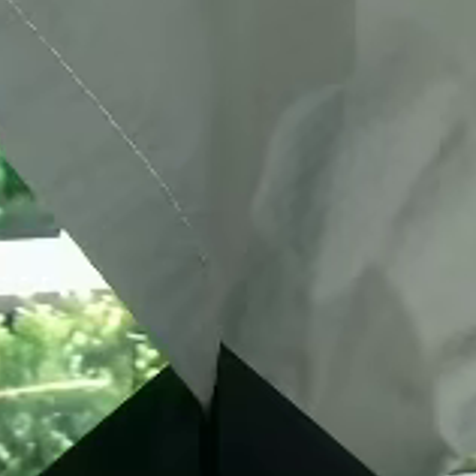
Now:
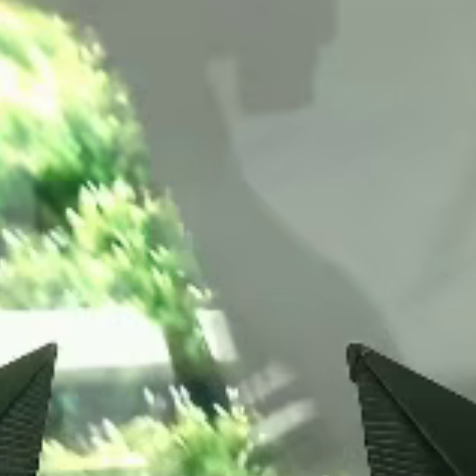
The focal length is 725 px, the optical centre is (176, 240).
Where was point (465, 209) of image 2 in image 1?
[467, 108]
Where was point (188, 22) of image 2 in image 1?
out of view
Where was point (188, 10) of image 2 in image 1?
out of view
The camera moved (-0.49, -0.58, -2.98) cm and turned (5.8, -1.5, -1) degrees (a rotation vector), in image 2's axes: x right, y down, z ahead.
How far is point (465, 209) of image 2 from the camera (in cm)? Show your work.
Match in image 1: (467, 108)
Lens distortion: small
Without the rotation = (467, 108) rotated by (-5.8, 1.5, 1) degrees = (487, 187)
Disparity in x = 487 - 465 = 22 px
Pixels from centre = 487 - 176 = 311 px
Depth = (focal length · move right - pixels from centre · move ahead) / disparity = (725 · (-0.49) - 311 · (-2.98)) / 22 = (-355.25 - (-926.78)) / 22 = 571.53 / 22 = 26.0 cm
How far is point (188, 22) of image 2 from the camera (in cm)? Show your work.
Match in image 1: out of view, so can't triangulate
Depth ≈ 24.4 cm
